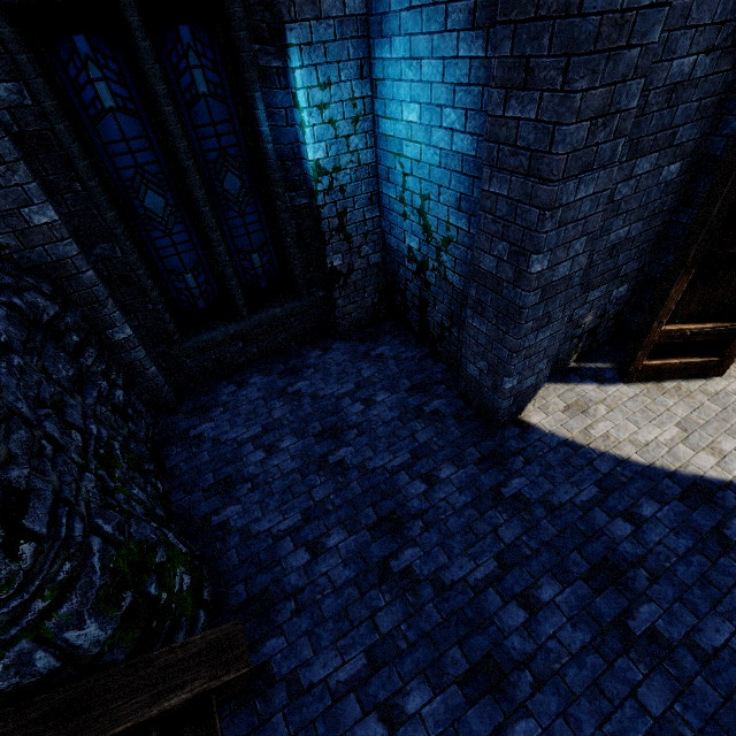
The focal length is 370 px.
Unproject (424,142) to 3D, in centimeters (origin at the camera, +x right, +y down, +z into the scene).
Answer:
(66, -264, 429)

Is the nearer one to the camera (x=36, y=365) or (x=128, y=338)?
(x=36, y=365)

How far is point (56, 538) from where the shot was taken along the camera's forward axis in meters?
2.41

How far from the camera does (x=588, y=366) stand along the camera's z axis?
554cm

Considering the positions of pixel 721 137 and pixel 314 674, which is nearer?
pixel 314 674

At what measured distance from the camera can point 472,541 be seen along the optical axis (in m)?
3.83

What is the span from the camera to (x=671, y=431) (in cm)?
458

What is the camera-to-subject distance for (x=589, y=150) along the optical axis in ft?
9.21

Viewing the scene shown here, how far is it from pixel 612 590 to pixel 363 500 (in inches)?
99.1

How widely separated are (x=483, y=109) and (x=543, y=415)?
3.63 metres

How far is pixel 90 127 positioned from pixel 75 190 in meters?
0.72

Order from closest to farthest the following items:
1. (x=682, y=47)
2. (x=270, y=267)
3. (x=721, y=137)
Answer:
(x=682, y=47) < (x=721, y=137) < (x=270, y=267)

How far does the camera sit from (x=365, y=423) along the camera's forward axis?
511cm

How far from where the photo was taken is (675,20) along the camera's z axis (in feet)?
9.48

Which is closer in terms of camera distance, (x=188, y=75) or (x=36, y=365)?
(x=36, y=365)

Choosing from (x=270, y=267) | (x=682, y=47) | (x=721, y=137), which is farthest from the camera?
(x=270, y=267)

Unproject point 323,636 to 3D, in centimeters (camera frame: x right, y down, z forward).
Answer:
(-40, 244, 334)

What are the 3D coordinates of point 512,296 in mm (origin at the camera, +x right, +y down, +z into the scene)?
(1426, -710, 3637)

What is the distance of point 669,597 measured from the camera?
3326 millimetres

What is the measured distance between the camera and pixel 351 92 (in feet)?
14.7

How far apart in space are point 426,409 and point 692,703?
11.5ft

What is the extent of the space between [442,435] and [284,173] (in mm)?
4050

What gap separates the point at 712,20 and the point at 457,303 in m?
3.25
